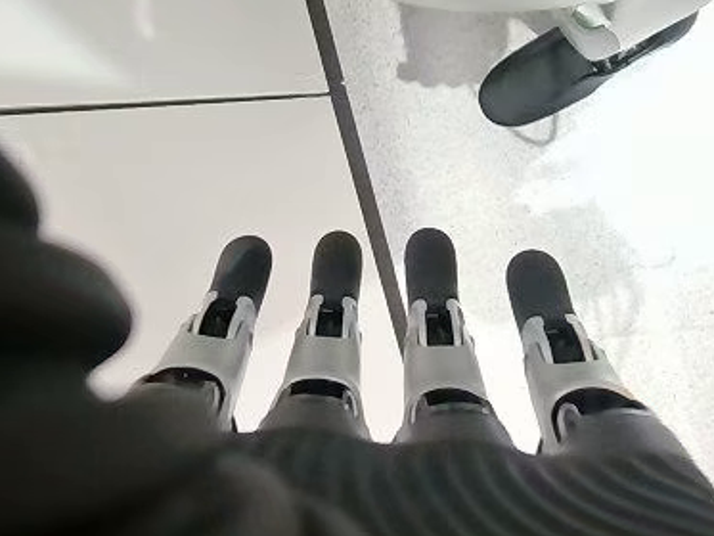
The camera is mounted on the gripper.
Q: How far does the camera sit from point x=638, y=75?
A: 48.6 centimeters
Q: At what distance from the camera does point x=293, y=44 appear?
A: 45.7 centimeters
Q: From where the camera stands, is point x=44, y=66 or point x=458, y=188 closer?
A: point x=44, y=66
Q: Need depth of point x=707, y=351 from the camera.
A: 53.2 centimeters
Q: I want to know how far point x=366, y=211 is from the camera.
A: 54.7 centimeters
Q: I'm checking: point x=487, y=87 further than 20 centimeters from the camera? Answer yes or no.
A: yes
Q: Between point x=707, y=351 and point x=458, y=188, what's the distance?
A: 26.8 centimeters
